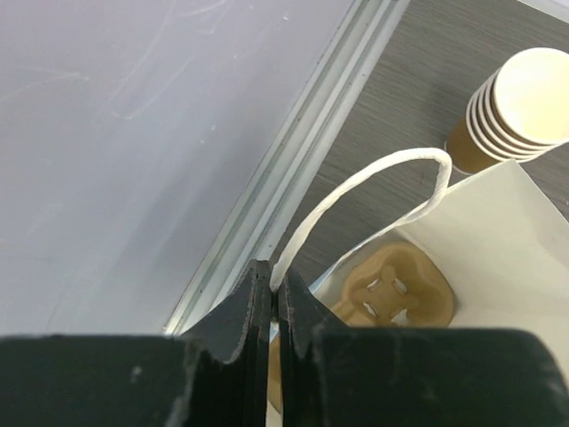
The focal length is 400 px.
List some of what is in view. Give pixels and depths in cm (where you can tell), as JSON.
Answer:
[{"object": "moulded cup carrier", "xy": [401, 289]}, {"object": "metal rail", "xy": [301, 179], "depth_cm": 47.9}]

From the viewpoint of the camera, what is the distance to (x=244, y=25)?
0.27 m

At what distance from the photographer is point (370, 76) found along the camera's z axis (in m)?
0.50

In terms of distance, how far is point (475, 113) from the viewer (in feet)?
1.24

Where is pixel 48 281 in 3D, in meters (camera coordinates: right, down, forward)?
(-0.121, 0.035, 0.200)

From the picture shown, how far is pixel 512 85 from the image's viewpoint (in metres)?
0.35

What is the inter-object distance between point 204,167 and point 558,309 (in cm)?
26.4

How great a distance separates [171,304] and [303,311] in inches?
15.25

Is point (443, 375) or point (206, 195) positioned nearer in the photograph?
point (443, 375)

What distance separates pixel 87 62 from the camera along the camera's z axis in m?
0.15

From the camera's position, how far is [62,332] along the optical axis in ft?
0.78

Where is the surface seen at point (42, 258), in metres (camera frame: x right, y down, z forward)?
(-0.116, 0.022, 0.186)

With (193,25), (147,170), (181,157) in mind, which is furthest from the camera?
(181,157)

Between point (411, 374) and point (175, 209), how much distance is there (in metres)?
0.30

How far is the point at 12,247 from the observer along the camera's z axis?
0.534 ft

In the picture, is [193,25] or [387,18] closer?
[193,25]

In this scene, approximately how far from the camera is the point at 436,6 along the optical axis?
522 mm

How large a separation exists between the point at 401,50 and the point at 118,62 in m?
0.43
